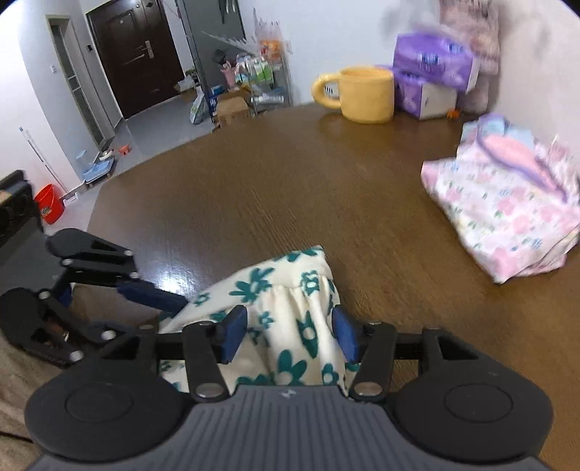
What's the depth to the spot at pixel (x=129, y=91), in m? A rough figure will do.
I'd estimate 3.08 metres.

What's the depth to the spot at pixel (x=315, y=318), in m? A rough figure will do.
I'd estimate 0.16 metres.

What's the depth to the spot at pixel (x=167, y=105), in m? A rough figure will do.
I'd estimate 3.28 metres.

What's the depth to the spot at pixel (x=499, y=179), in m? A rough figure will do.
I'd estimate 0.21 metres.

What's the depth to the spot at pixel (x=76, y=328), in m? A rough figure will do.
I'd estimate 0.13 metres.

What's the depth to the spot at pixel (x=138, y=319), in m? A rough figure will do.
I'd estimate 0.22 metres.

